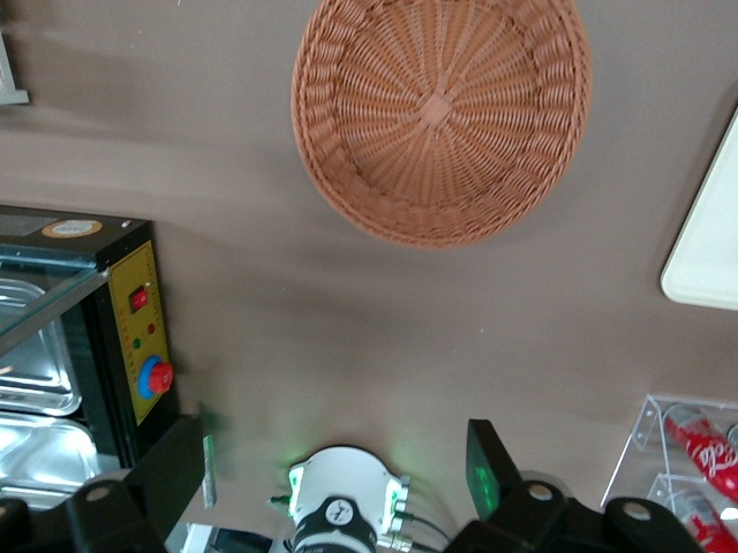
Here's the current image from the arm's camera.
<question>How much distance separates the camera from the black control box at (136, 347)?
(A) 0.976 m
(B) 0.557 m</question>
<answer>(B)</answer>
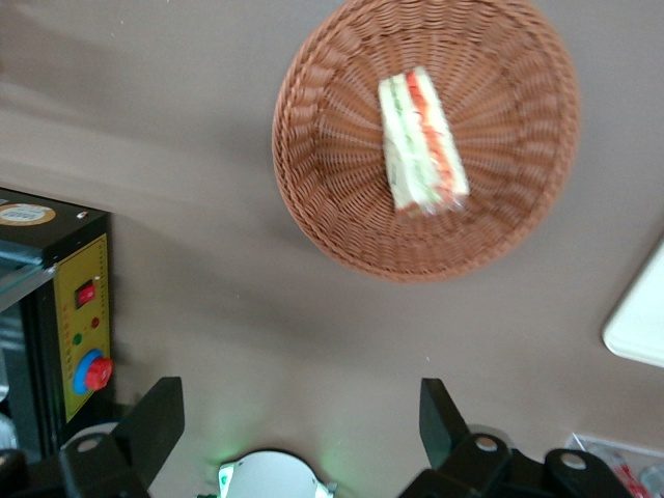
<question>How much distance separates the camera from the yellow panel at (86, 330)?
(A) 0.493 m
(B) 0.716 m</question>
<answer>(A)</answer>
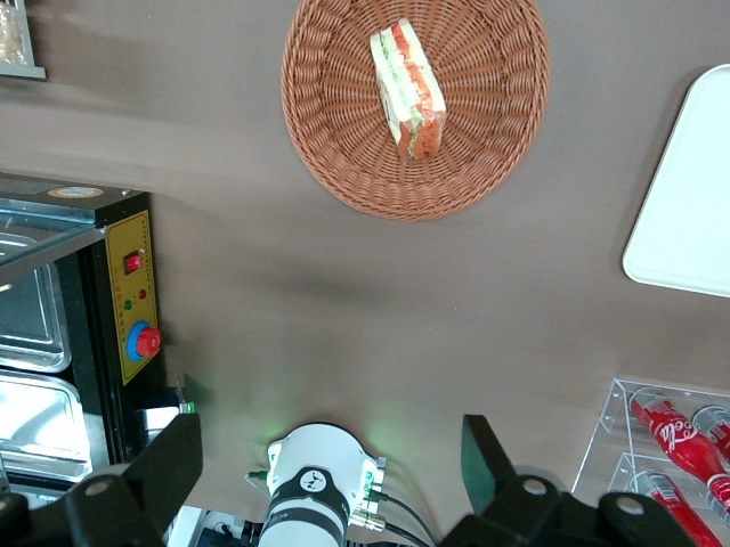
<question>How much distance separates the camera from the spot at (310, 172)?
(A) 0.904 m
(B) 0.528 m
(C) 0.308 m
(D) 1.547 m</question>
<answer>(B)</answer>
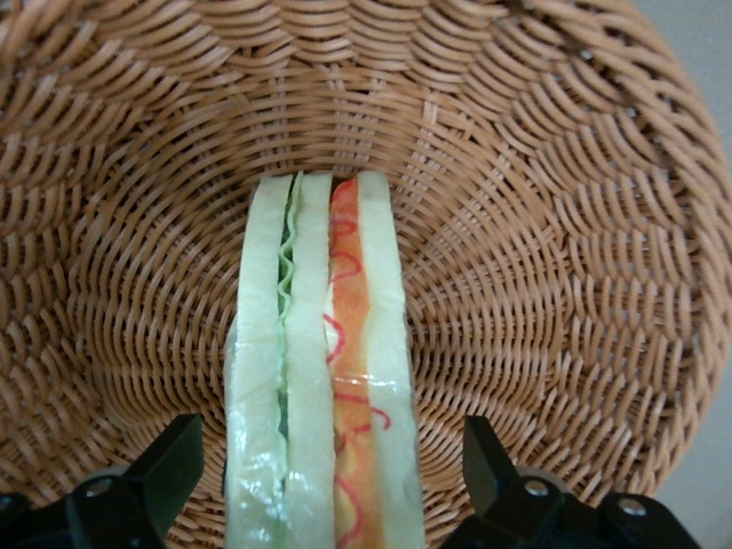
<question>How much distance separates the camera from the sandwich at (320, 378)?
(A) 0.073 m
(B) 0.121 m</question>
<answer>(B)</answer>
